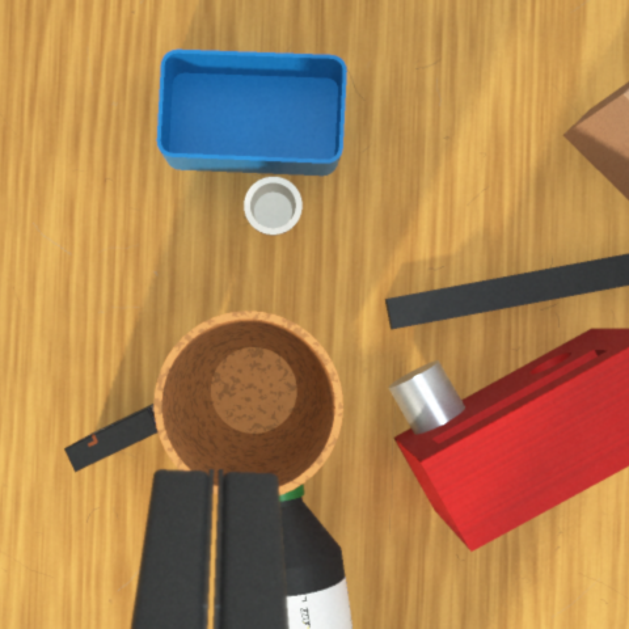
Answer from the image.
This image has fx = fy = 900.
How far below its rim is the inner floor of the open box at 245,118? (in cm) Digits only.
4.2
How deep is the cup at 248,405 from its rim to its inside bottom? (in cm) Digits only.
12.1
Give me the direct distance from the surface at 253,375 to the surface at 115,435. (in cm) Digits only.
11.6
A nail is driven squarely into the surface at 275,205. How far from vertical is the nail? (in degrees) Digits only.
0
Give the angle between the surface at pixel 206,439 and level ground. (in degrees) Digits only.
80
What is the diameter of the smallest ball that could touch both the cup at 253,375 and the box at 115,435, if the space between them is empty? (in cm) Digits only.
0.6
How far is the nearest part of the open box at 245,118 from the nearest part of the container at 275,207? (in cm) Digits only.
0.7
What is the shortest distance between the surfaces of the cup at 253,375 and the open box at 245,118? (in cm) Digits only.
9.9
